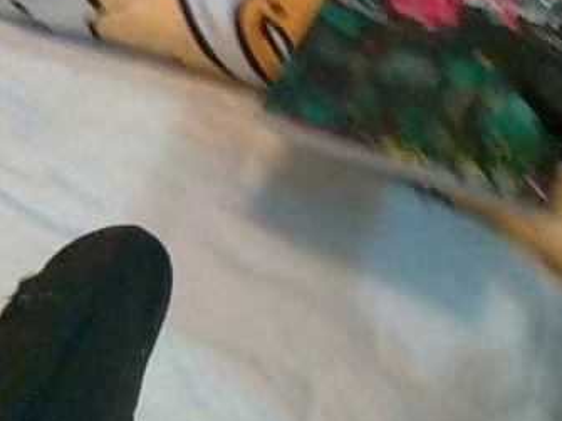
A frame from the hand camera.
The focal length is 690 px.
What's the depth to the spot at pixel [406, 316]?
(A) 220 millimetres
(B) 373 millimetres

(B) 373 millimetres

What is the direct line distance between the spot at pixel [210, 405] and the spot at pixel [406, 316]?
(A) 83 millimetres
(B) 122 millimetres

(B) 122 millimetres

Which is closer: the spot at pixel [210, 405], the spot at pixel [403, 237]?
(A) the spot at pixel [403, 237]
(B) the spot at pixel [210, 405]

(B) the spot at pixel [210, 405]

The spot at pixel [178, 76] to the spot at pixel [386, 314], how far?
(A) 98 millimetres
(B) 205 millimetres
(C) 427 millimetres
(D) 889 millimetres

(B) 205 millimetres

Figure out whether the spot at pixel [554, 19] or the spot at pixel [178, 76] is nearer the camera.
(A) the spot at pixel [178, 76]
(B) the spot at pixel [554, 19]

(B) the spot at pixel [554, 19]

